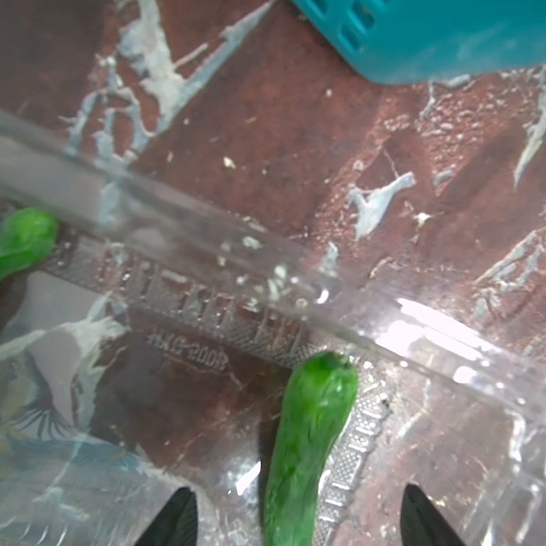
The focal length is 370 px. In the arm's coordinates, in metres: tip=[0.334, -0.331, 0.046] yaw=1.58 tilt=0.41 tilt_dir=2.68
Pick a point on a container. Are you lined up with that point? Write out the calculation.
Container: pixel (102, 386)
Spot straight below the gripper: (288, 473)
Error right in the picture ~ -0.054 m
Error up in the picture ~ 0.022 m
Picture right, in the arm's axes = (cos(yaw), sin(yaw)) = (cos(1.58), sin(1.58)) = (-0.009, 1.000)
Picture up, in the arm's axes = (-sin(yaw), cos(yaw)) = (-1.000, -0.009)
Move = error right * picture right + error up * picture up = -0.054 * (-0.009, 1.000) + 0.022 * (-1.000, -0.009) = (-0.022, -0.054) m
Target = tip + move = (0.334, -0.331) + (-0.022, -0.054) = (0.312, -0.385) m
Length of the move = sqrt((-0.022)**2 + (-0.054)**2) = 0.058 m
Lined up (within 0.02 m)? 0.058 >= 0.02, so no
